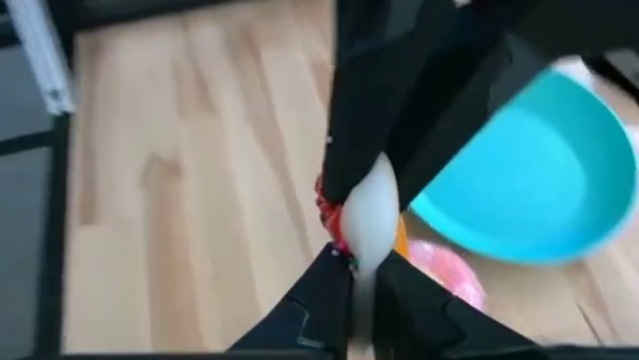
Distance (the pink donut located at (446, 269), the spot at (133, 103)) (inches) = 12.5
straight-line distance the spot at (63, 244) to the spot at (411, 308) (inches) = 13.4
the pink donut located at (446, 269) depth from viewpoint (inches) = 11.2
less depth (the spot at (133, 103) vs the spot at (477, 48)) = spot at (477, 48)
